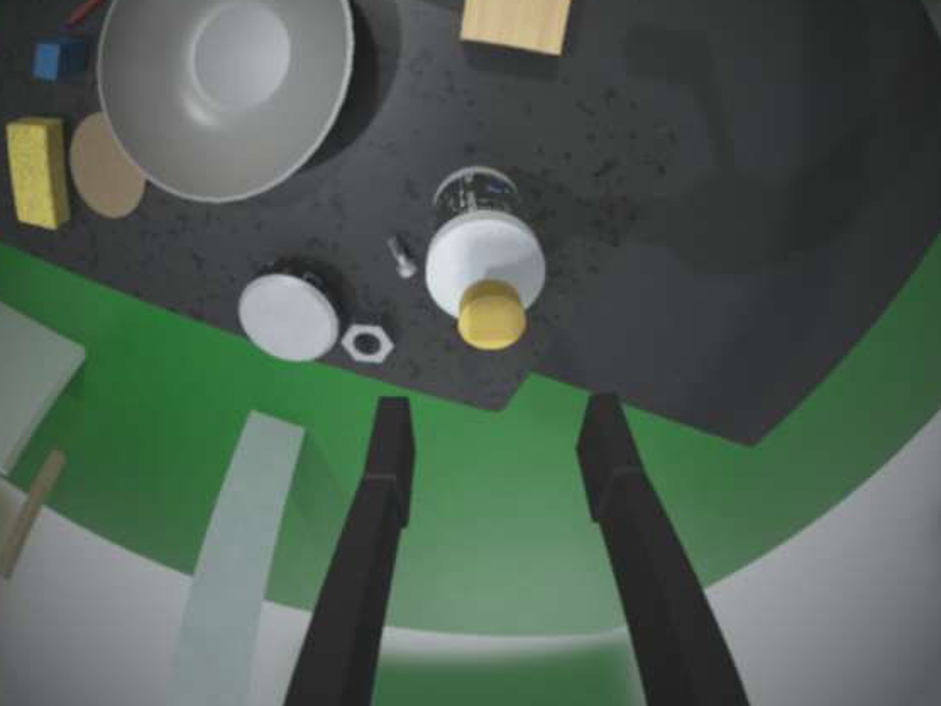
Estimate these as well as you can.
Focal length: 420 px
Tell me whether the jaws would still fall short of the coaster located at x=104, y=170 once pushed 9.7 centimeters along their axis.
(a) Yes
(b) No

a

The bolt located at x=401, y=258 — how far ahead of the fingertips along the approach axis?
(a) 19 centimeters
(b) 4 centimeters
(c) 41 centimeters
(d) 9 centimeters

a

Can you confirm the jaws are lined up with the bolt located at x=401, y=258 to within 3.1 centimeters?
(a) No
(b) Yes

a

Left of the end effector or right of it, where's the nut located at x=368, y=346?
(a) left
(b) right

a

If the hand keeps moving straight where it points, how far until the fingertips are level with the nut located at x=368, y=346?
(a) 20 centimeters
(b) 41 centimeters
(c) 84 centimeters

a

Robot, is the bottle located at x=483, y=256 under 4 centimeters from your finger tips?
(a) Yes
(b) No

b

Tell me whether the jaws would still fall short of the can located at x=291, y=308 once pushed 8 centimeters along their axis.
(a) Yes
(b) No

a

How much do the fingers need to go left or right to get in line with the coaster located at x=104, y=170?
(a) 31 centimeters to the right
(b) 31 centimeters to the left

b

